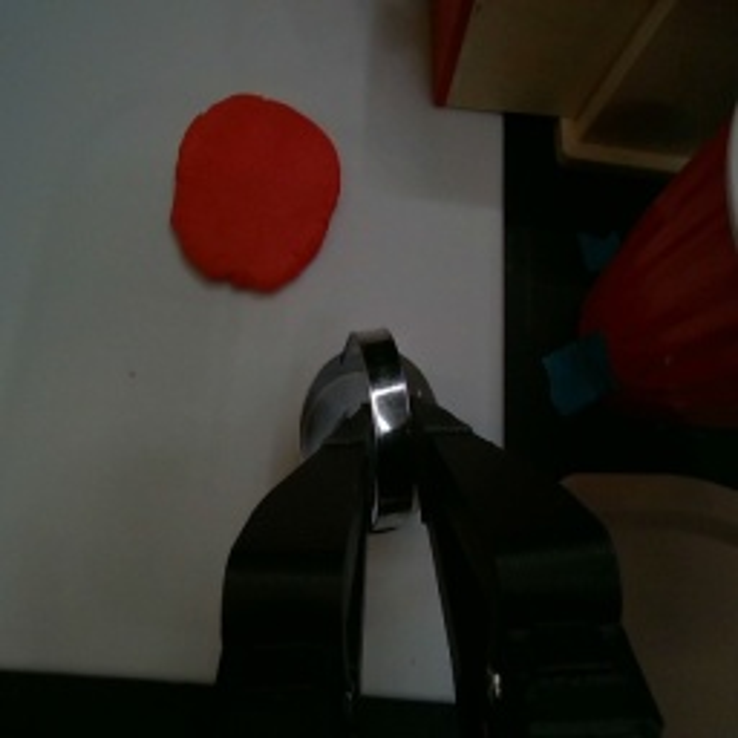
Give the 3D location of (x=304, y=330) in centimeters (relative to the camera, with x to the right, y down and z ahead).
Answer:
(-3.1, -1.5, 22.4)

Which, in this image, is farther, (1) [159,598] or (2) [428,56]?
(2) [428,56]

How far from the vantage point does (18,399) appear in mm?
205

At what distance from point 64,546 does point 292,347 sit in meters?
0.120

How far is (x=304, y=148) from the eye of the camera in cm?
23.0

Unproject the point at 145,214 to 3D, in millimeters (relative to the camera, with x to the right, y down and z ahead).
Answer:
(-112, -59, 227)

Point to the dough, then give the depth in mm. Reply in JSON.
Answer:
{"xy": [255, 188], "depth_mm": 223}

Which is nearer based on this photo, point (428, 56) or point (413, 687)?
point (413, 687)

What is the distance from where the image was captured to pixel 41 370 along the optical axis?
208mm

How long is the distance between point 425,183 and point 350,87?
0.060 m

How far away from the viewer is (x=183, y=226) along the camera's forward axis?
0.218m

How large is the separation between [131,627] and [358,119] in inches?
8.63

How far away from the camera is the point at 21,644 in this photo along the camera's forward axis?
189 mm

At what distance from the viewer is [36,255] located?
217mm

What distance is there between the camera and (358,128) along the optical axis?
24.9cm

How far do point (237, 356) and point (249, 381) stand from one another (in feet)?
0.037

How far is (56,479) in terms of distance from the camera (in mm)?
201
